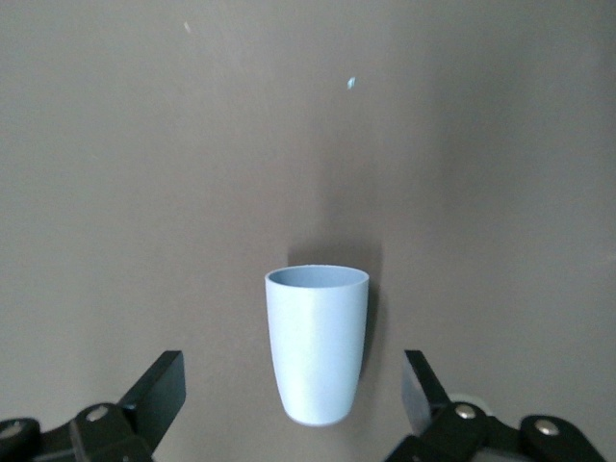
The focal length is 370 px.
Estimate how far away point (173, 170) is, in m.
0.324
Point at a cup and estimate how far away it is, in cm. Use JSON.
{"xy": [318, 302], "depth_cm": 23.7}
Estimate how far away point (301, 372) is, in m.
0.250
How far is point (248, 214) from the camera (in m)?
0.318
